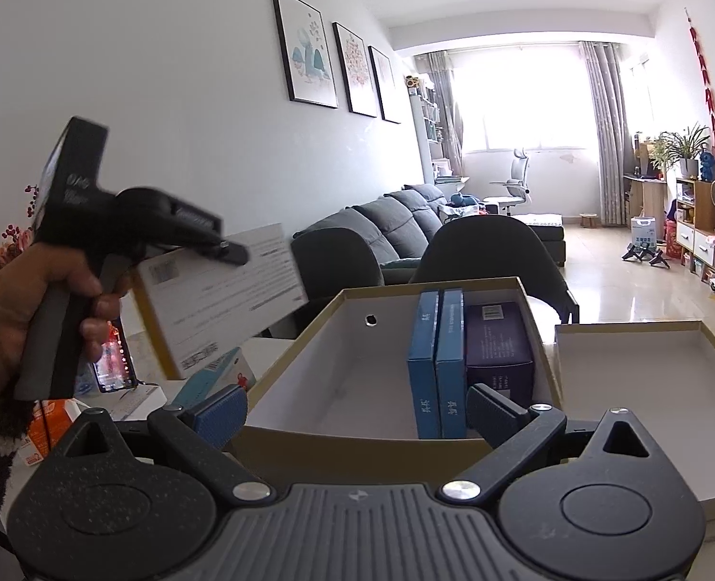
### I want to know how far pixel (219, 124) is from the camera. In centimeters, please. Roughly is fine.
Pixel (219, 124) sits about 112 centimeters away.

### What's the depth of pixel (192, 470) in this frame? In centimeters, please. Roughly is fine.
Roughly 6 centimeters.

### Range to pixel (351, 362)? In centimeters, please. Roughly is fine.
52 centimeters from the camera.

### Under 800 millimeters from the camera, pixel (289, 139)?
No.

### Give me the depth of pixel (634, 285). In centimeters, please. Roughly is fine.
I'd say 214 centimeters.

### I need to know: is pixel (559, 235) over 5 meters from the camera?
No.

